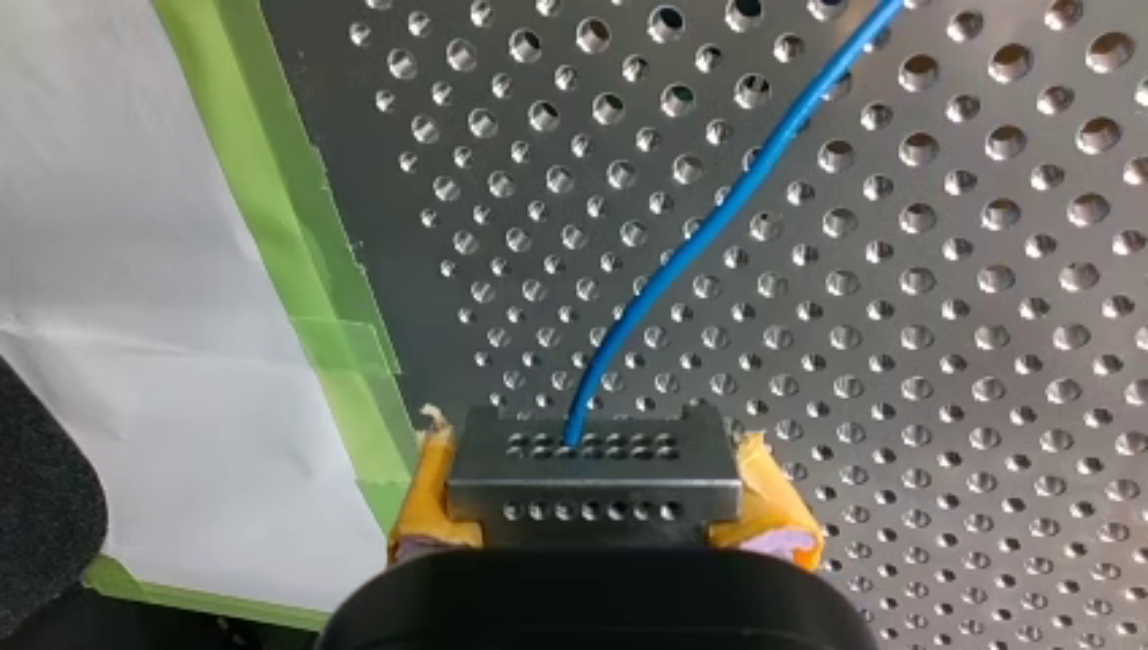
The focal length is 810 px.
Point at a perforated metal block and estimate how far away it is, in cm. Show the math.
Pixel: (632, 488)
Edges: (450, 476), (737, 476)
Size in the image = 737 − 450 = 287 px
Real size ≈ 3.8 cm
Distance from the camera = focal length × real size / size in the image = 810 × 3.8 / 287 = 10.7 cm
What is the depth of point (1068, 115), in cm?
19.6
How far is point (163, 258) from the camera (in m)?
0.339
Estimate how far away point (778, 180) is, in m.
0.228
